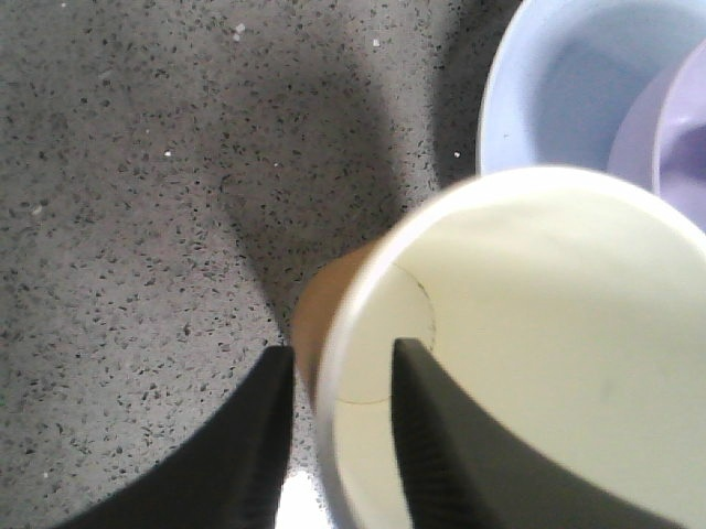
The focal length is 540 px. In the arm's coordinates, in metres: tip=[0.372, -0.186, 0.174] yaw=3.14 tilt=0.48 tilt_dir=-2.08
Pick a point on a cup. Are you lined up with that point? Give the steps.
Cup: at (549, 283)
Going straight down, the gripper lands at: (310, 350)
Gap right in the picture ≈ 0.057 m
Gap up in the picture ≈ 0.020 m
Picture right, in the arm's axes = (cos(yaw), sin(yaw)) = (cos(3.14), sin(3.14)) = (-1.000, 0.002)
Picture up, in the arm's axes = (-sin(yaw), cos(yaw)) = (-0.002, -1.000)
Move = gap right * picture right + gap up * picture up = 0.057 * (-1.000, 0.002) + 0.020 * (-0.002, -1.000) = (-0.057, -0.020) m
Goal = tip + move = (0.372, -0.186) + (-0.057, -0.020) = (0.315, -0.206) m
Length of the move = sqrt((-0.057)^2 + (-0.020)^2) = 0.060 m
Lined up (within 0.02 m)? 0.060 >= 0.02, so no
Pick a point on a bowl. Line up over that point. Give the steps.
Bowl: at (670, 160)
Going straight down, the gripper lands at: (310, 350)
Gap right in the picture ≈ 0.180 m
Gap up in the picture ≈ 0.072 m
Picture right, in the arm's axes = (cos(yaw), sin(yaw)) = (cos(3.14), sin(3.14)) = (-1.000, 0.002)
Picture up, in the arm's axes = (-sin(yaw), cos(yaw)) = (-0.002, -1.000)
Move = gap right * picture right + gap up * picture up = 0.180 * (-1.000, 0.002) + 0.072 * (-0.002, -1.000) = (-0.180, -0.072) m
Goal = tip + move = (0.372, -0.186) + (-0.180, -0.072) = (0.192, -0.258) m
Length of the move = sqrt((-0.180)^2 + (-0.072)^2) = 0.194 m
Already lined up (within 0.02 m)? 0.194 >= 0.02, so no
